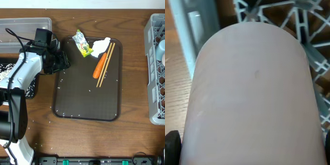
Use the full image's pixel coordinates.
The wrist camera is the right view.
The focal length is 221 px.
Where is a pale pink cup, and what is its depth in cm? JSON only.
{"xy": [253, 97], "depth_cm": 8.1}
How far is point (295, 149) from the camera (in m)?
0.07
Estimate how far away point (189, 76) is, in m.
0.29
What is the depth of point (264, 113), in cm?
7.7
